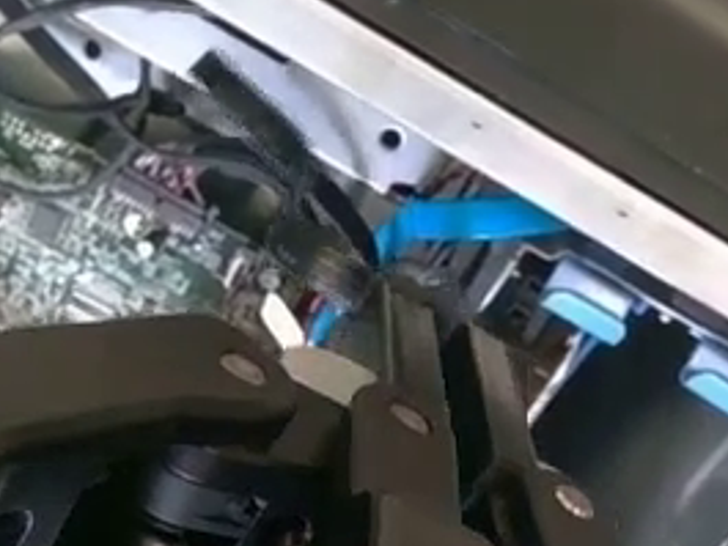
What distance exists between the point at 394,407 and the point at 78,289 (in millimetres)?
260

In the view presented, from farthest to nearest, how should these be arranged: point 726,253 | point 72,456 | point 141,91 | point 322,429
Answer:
point 141,91
point 726,253
point 322,429
point 72,456

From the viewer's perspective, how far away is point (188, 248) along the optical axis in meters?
0.357

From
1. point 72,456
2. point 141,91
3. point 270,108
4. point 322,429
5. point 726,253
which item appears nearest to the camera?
point 72,456

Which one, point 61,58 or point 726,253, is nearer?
point 726,253

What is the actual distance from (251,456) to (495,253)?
4.03 inches

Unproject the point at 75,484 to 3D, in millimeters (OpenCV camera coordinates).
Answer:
(-27, 20, 100)

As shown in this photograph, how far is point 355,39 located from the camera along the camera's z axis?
0.176 m

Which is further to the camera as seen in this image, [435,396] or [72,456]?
[435,396]

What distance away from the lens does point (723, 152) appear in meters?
0.174

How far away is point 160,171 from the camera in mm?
344

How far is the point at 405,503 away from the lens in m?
0.105

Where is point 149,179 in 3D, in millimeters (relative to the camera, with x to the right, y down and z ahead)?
(-66, -28, 345)

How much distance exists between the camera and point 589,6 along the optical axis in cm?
17.0

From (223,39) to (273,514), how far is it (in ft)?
0.514

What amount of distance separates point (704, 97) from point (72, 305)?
0.828 feet

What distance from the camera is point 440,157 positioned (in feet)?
0.834

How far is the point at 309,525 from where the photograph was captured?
0.115m

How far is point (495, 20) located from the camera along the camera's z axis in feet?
0.563

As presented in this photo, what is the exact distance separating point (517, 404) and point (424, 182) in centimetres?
11.4

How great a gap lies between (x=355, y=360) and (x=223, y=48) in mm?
132

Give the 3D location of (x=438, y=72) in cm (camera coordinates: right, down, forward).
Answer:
(1.2, -3.1, 17.6)

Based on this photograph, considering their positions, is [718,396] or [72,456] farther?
[718,396]
